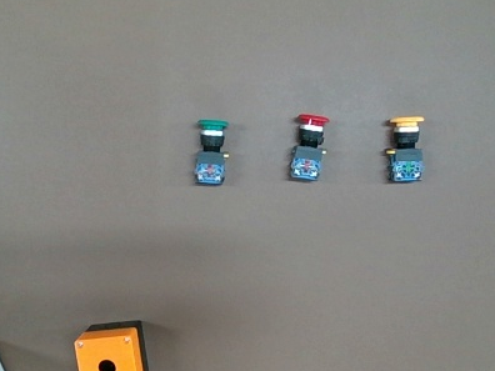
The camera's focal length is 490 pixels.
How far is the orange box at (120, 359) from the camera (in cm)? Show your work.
Actual size: about 8.3 cm
Endpoints: (77, 363), (145, 357)
Size in the image = sqrt((145 - 77)^2 + (363 - 357)^2) = 68 px
Distance from the camera = focal length * actual size / size in the image = 490 * 8.3 / 68 = 59.8 cm
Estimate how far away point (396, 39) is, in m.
0.590
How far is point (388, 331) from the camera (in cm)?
64.5
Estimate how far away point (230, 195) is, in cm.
62.5
